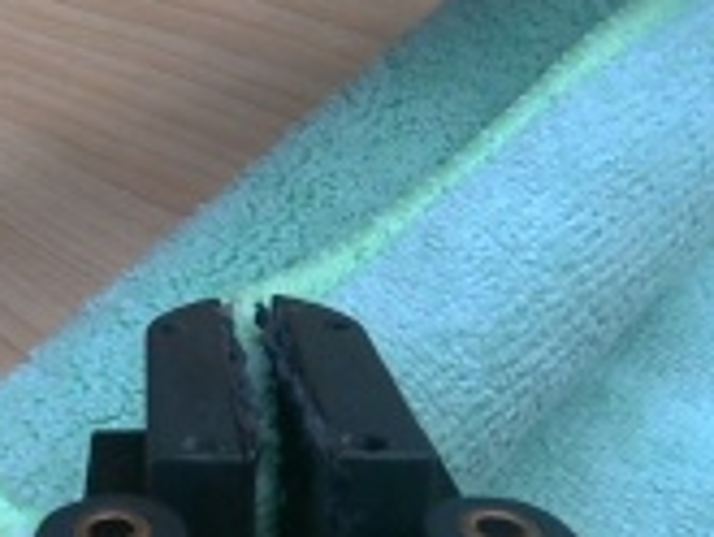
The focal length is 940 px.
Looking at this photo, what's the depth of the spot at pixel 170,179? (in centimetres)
The depth is 20.7 centimeters.
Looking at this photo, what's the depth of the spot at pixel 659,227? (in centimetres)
The depth is 15.3 centimeters.
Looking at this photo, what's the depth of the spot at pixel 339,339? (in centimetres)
The depth is 9.7 centimeters.
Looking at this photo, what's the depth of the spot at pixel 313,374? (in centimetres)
The depth is 8.9 centimeters.
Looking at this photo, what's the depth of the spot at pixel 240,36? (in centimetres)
The depth is 24.6 centimeters.
